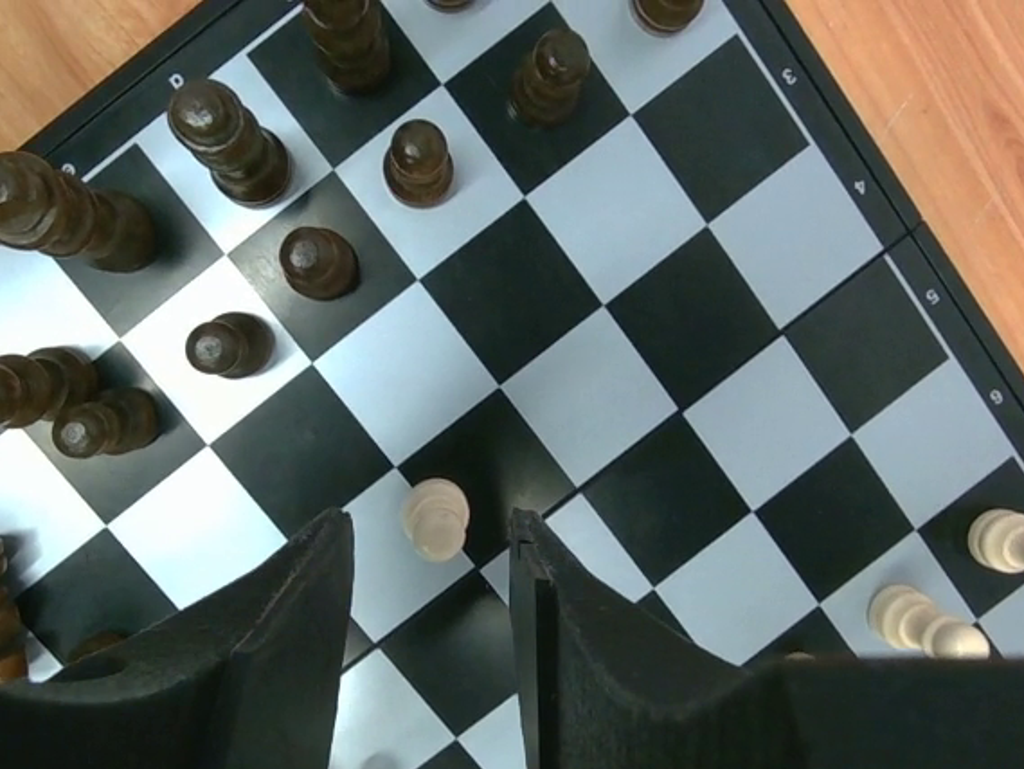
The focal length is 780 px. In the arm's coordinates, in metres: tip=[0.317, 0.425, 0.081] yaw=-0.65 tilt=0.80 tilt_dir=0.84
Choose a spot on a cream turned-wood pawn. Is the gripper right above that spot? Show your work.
Cream turned-wood pawn: pixel (1010, 544)
Spot straight below the gripper: (425, 506)
Offset right in the image ~ 0.145 m
Offset up in the image ~ -0.012 m
Image right, in the arm's axes = (cos(yaw), sin(yaw)) = (cos(-0.65), sin(-0.65)) = (0.796, -0.605)
Image up, in the arm's axes = (-sin(yaw), cos(yaw)) = (0.605, 0.796)
Move = offset right * image right + offset up * image up = 0.145 * (0.796, -0.605) + (-0.012) * (0.605, 0.796) = (0.108, -0.097) m
Goal = tip + move = (0.317, 0.425) + (0.108, -0.097) = (0.425, 0.328) m
Length of the move = sqrt(0.108**2 + (-0.097)**2) = 0.145 m
Lined up (within 0.02 m)? 0.145 >= 0.02, so no
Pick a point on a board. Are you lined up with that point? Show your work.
Board: pixel (661, 341)
Spot straight below the gripper: (425, 506)
Offset right in the image ~ 0.058 m
Offset up in the image ~ 0.038 m
Image right, in the arm's axes = (cos(yaw), sin(yaw)) = (cos(-0.65), sin(-0.65)) = (0.796, -0.605)
Image up, in the arm's axes = (-sin(yaw), cos(yaw)) = (0.605, 0.796)
Move = offset right * image right + offset up * image up = 0.058 * (0.796, -0.605) + 0.038 * (0.605, 0.796) = (0.069, -0.005) m
Goal = tip + move = (0.317, 0.425) + (0.069, -0.005) = (0.386, 0.420) m
Length of the move = sqrt(0.069**2 + (-0.005)**2) = 0.069 m
Lined up (within 0.02 m)? 0.069 >= 0.02, so no
